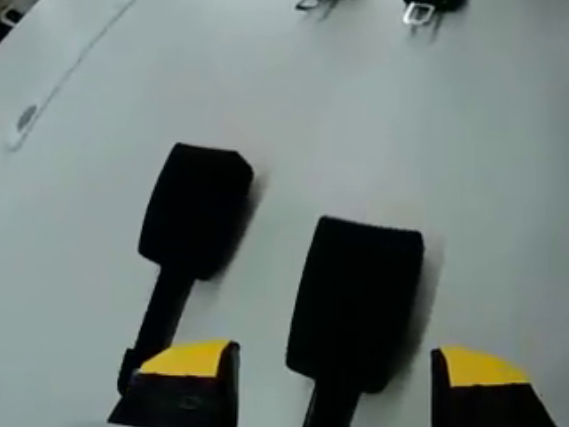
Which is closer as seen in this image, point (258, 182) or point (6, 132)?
point (258, 182)

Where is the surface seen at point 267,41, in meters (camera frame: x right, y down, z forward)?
(-0.017, -0.142, 0.292)

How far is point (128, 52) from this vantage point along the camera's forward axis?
35.6 centimetres

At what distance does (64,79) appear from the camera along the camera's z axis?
0.384 m

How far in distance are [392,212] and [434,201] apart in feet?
0.080

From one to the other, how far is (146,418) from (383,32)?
0.933 ft

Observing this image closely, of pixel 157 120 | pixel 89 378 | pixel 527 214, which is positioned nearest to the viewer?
pixel 527 214

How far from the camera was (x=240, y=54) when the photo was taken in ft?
0.965

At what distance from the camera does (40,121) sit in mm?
357

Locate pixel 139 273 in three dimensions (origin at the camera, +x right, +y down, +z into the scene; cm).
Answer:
(-9.3, 4.0, 22.8)

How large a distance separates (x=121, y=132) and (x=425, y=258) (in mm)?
256

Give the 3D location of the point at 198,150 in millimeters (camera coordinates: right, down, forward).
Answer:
(-51, -36, 216)

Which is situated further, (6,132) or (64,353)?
(6,132)

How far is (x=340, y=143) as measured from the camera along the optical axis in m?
0.226

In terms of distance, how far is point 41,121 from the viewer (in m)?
0.356

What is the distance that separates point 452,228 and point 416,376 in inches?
3.08

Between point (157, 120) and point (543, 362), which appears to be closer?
point (543, 362)

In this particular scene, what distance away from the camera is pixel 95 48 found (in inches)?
15.42

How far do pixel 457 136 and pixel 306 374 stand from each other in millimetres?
157

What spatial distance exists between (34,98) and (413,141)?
0.452 meters

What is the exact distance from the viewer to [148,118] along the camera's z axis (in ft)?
0.956

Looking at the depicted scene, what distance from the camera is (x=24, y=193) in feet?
1.010

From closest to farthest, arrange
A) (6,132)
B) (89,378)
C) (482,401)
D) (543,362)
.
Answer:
(482,401) → (543,362) → (89,378) → (6,132)
